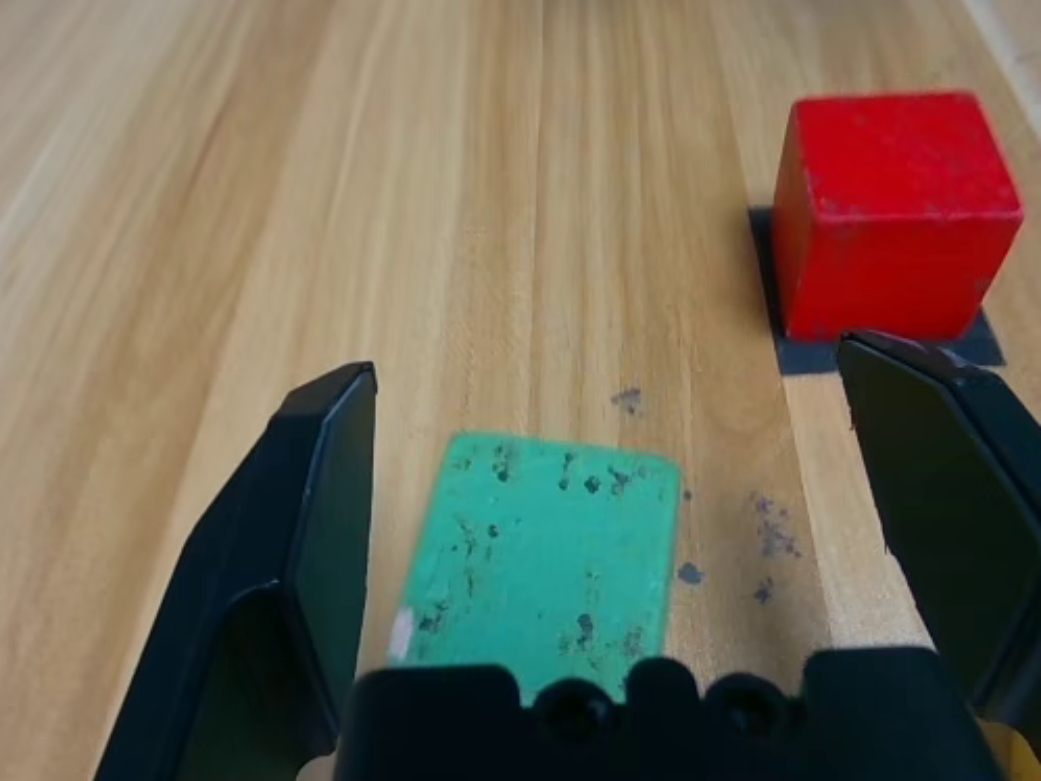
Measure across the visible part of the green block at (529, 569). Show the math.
Actual span ≈ 3.9 cm
Endpoints: (418, 552), (667, 591)
Span in the image = sqrt((667 - 418)^2 + (591 - 552)^2) = 252 px
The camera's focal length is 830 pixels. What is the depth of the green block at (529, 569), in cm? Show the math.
Distance = focal length * actual span / span in the image = 830 * 3.9 / 252 = 12.8 cm
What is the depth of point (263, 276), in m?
0.231
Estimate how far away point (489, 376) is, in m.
0.201
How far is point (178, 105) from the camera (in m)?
0.288
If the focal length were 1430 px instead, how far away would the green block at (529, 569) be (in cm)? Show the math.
Distance = focal length * actual span / span in the image = 1430 * 3.9 / 252 = 22.1 cm
